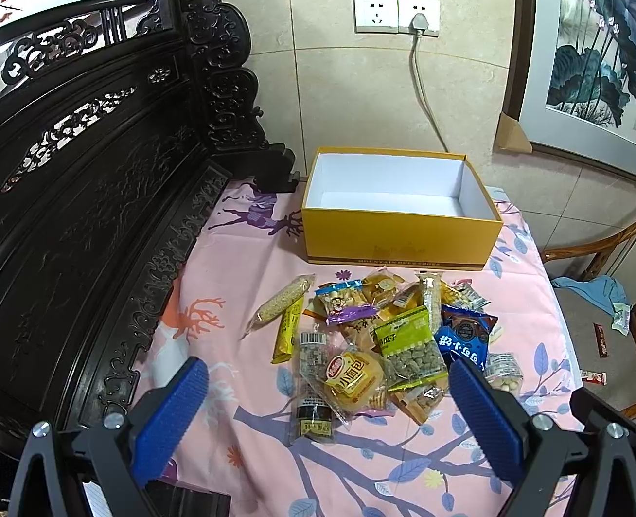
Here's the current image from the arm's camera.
how far away is the spot at (449,175) from the camera in this shot Answer: 598 millimeters
What's the range from the camera to the spot at (270,404)? Answer: 364 millimeters
Which object, the spot at (146,457) or the spot at (360,317), has more distance to the camera? Answer: the spot at (360,317)
Which is at less depth: the spot at (485,340) or the spot at (208,290)? Answer: the spot at (485,340)
What depth does the camera see the spot at (481,80) at? Answer: 505 millimeters
Tell me the distance between the spot at (146,457) and the spot at (360,317). Answer: 365 millimeters
Measure the straight-line distance from the spot at (208,290) to the spot at (485,340). Answer: 452 millimeters
